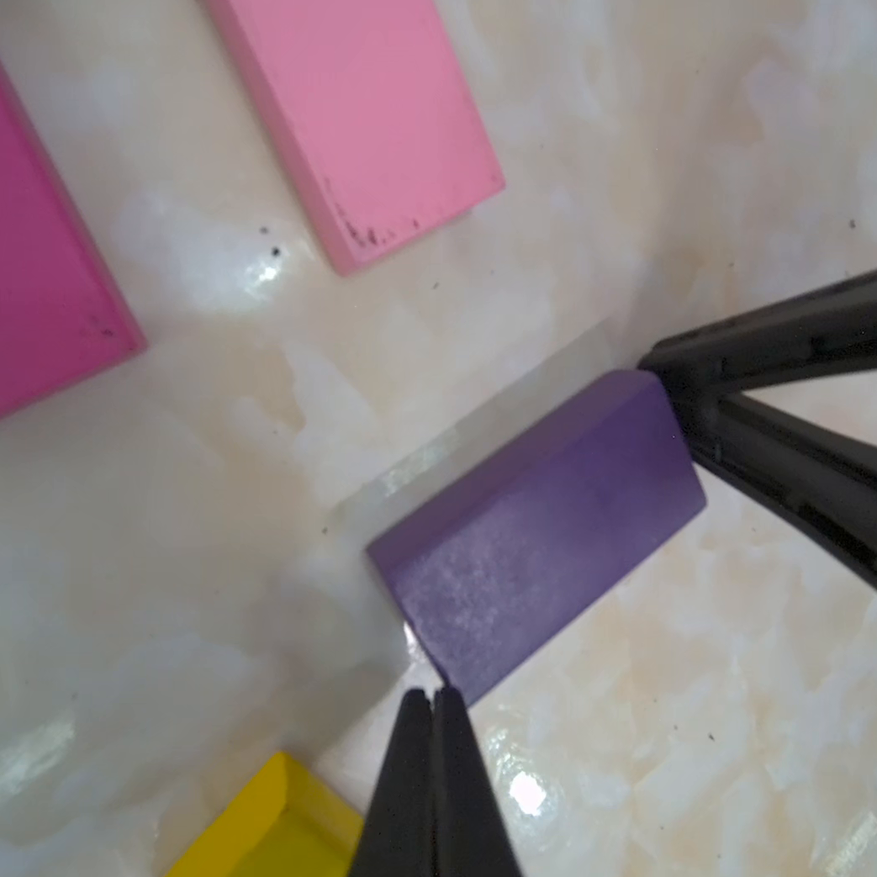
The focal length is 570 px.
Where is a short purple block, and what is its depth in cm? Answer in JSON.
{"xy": [495, 564], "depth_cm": 9.5}
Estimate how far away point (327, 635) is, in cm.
10.3
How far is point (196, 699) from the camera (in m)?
0.096
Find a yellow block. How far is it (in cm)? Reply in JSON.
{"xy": [266, 865], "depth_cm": 8.7}
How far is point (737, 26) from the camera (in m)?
0.122
